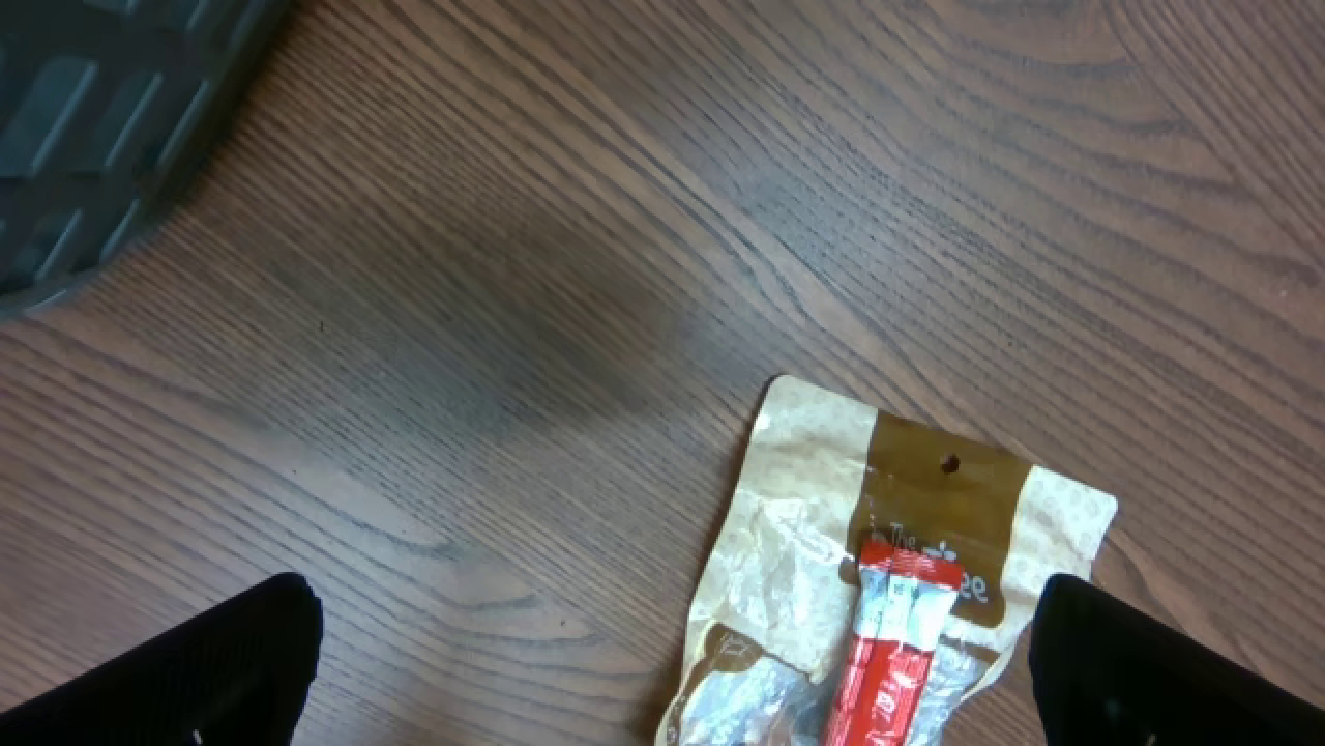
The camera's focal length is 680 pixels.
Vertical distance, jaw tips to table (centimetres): 15
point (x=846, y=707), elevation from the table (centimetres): 4
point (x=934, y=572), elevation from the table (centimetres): 4
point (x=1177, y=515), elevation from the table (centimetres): 0
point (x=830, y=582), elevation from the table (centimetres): 2
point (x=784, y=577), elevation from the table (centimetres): 2
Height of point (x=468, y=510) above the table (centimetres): 0
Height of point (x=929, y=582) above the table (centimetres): 4
